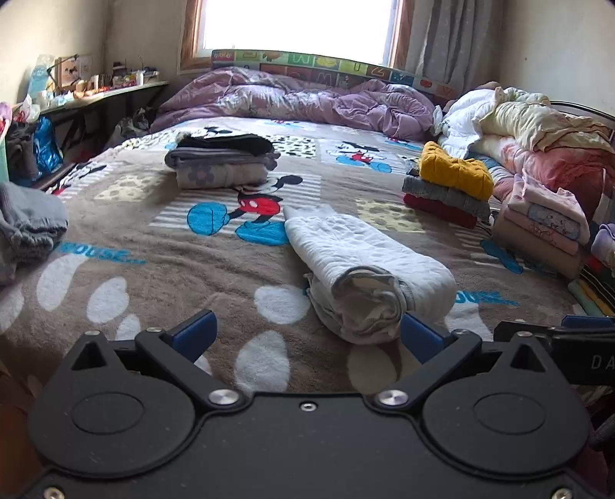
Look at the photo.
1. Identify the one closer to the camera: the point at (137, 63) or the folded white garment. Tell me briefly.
the folded white garment
